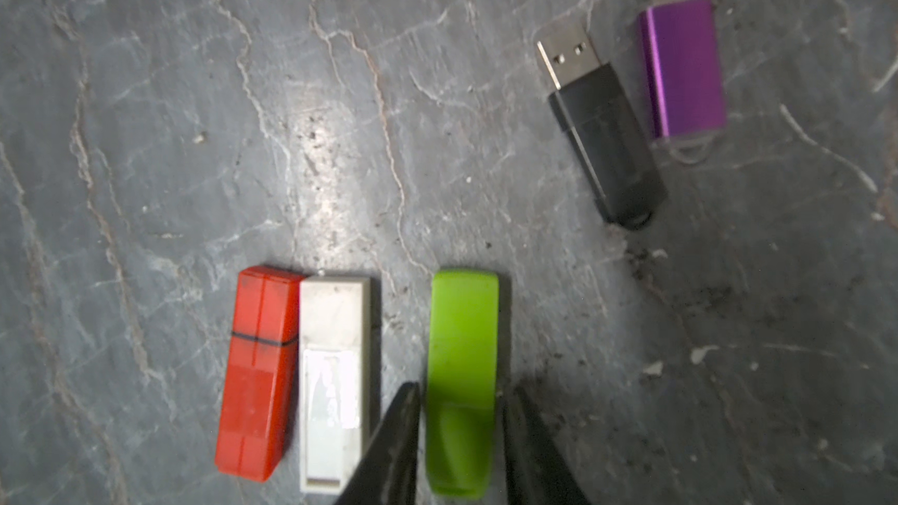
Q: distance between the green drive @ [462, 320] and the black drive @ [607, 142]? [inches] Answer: The distance is about 2.2in.
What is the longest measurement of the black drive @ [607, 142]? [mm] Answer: I'd put the black drive @ [607, 142] at 54mm.
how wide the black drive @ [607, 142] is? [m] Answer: The black drive @ [607, 142]: about 0.017m.
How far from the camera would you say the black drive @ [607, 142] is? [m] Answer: 0.090m from the camera.
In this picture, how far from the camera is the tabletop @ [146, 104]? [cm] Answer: Roughly 10.5cm.
